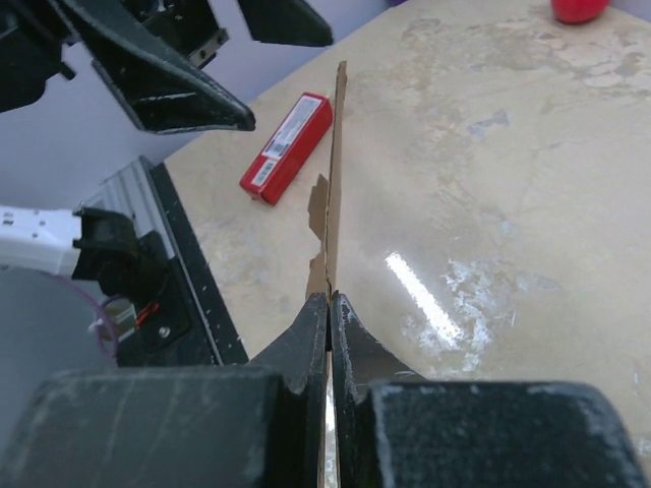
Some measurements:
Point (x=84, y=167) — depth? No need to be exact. Its depth is about 71 cm.
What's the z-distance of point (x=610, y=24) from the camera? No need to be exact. Depth: 56 cm.
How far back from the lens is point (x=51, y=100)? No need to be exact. Somewhere near 62 cm.
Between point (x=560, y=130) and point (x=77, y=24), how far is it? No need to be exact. My estimate is 52 cm.
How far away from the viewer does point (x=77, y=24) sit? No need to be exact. It's 20 cm away.
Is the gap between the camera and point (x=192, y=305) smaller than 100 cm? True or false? true
